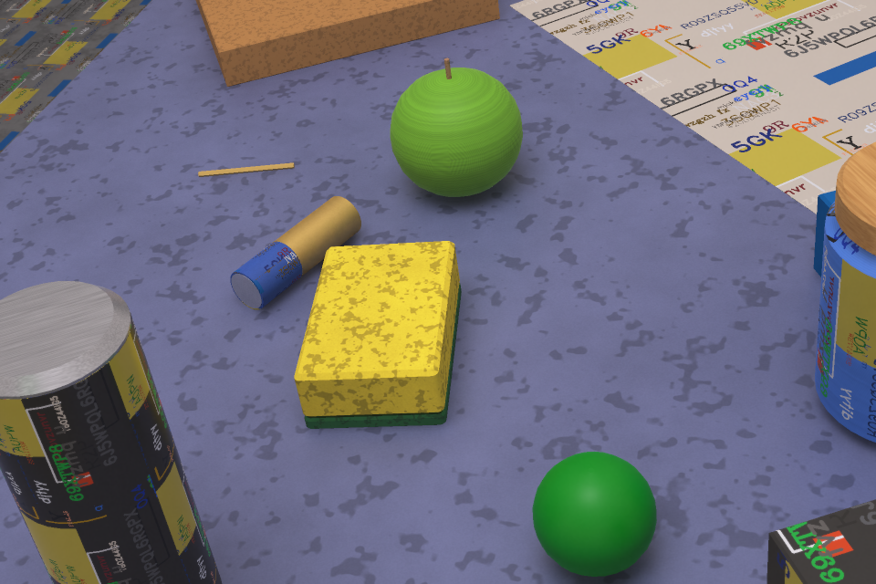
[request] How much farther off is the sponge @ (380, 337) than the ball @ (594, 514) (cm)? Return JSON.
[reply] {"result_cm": 10.0}
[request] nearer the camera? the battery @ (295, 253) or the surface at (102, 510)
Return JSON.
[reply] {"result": "surface at (102, 510)"}
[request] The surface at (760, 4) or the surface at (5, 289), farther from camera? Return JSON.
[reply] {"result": "surface at (760, 4)"}
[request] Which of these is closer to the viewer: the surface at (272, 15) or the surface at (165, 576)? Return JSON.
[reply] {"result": "surface at (165, 576)"}
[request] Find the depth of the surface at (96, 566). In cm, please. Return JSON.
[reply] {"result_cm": 42.0}
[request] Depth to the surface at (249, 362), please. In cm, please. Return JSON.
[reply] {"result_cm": 58.2}
